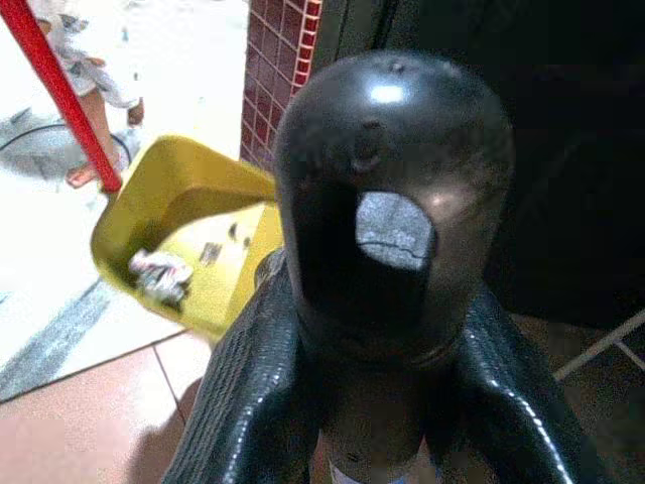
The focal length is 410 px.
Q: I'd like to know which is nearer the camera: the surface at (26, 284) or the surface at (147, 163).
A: The surface at (147, 163)
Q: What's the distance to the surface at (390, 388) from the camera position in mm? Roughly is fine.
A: 60 mm
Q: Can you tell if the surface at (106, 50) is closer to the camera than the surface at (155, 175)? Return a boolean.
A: False
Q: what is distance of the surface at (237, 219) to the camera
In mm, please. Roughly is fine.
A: 621 mm
